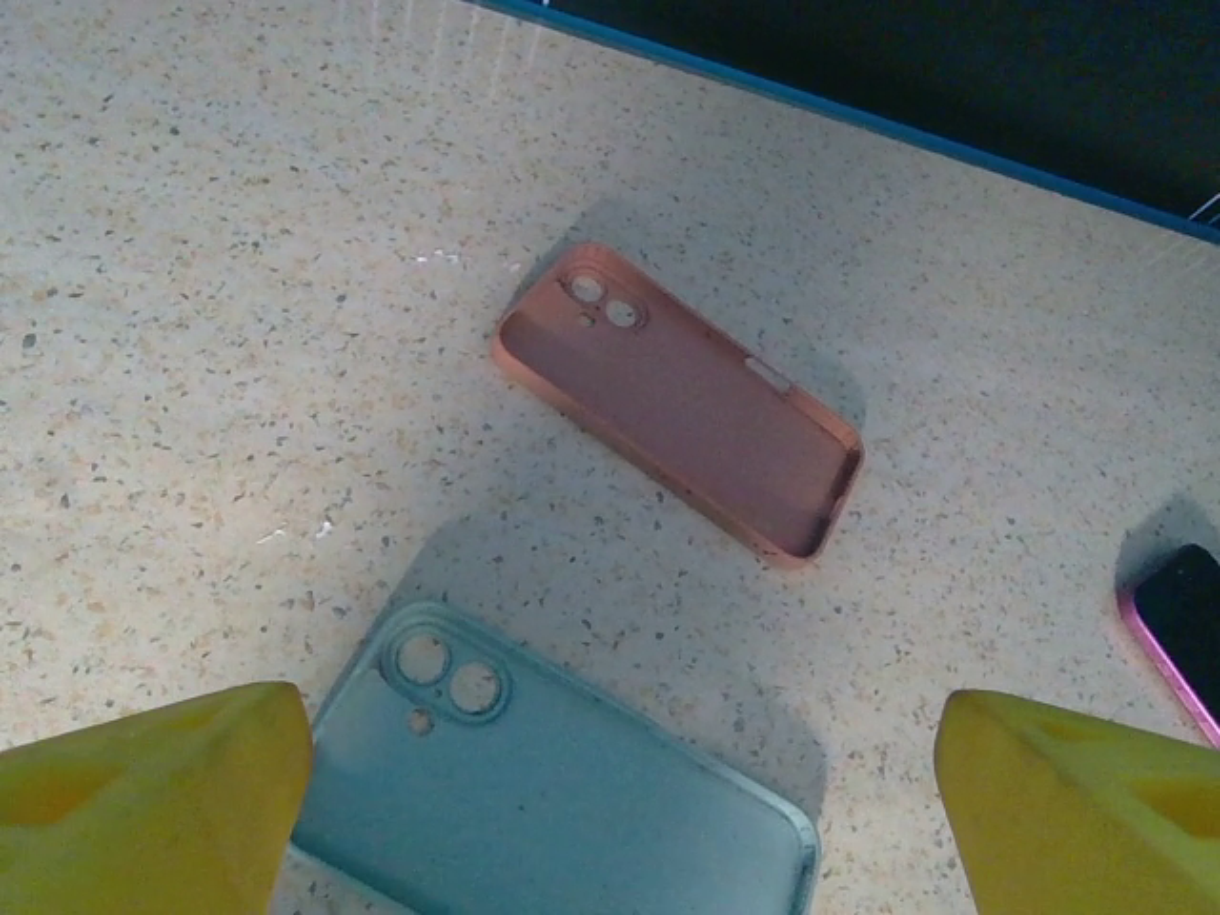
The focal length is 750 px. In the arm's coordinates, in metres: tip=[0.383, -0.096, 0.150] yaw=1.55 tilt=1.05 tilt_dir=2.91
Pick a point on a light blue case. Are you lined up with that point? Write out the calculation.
Light blue case: at (553, 803)
Where the gripper would land if it went straight down: (449, 819)
Offset right in the image ≈ 0.030 m
Offset up in the image ≈ 0.005 m
Image right, in the arm's axes = (cos(yaw), sin(yaw)) = (cos(1.55), sin(1.55)) = (0.021, 1.000)
Image up, in the arm's axes = (-sin(yaw), cos(yaw)) = (-1.000, 0.021)
Move = offset right × image right + offset up × image up = 0.030 × (0.021, 1.000) + 0.005 × (-1.000, 0.021) = (-0.004, 0.030) m
New position = tip + move = (0.383, -0.096) + (-0.004, 0.030) = (0.379, -0.066) m
Distance to move = √((-0.004)² + 0.030²) = 0.030 m
Lined up (within 0.02 m)? 0.030 ≥ 0.02, so no
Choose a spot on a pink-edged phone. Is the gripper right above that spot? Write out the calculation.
Pink-edged phone: at (1182, 639)
Where the gripper would land if it went straight down: (449, 819)
Offset right in the image ≈ 0.301 m
Offset up in the image ≈ 0.078 m
Image right, in the arm's axes = (cos(yaw), sin(yaw)) = (cos(1.55), sin(1.55)) = (0.021, 1.000)
Image up, in the arm's axes = (-sin(yaw), cos(yaw)) = (-1.000, 0.021)
Move = offset right × image right + offset up × image up = 0.301 × (0.021, 1.000) + 0.078 × (-1.000, 0.021) = (-0.072, 0.303) m
New position = tip + move = (0.383, -0.096) + (-0.072, 0.303) = (0.311, 0.207) m
Distance to move = √((-0.072)² + 0.303²) = 0.311 m
Lined up (within 0.02 m)? 0.311 ≥ 0.02, so no
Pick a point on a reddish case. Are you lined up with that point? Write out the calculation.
Reddish case: at (675, 401)
Where the gripper would land if it went straight down: (449, 819)
Offset right in the image ≈ 0.071 m
Offset up in the image ≈ 0.154 m
Image right, in the arm's axes = (cos(yaw), sin(yaw)) = (cos(1.55), sin(1.55)) = (0.021, 1.000)
Image up, in the arm's axes = (-sin(yaw), cos(yaw)) = (-1.000, 0.021)
Move = offset right × image right + offset up × image up = 0.071 × (0.021, 1.000) + 0.154 × (-1.000, 0.021) = (-0.153, 0.074) m
New position = tip + move = (0.383, -0.096) + (-0.153, 0.074) = (0.230, -0.022) m
Distance to move = √((-0.153)² + 0.074²) = 0.170 m
Lined up (within 0.02 m)? 0.170 ≥ 0.02, so no
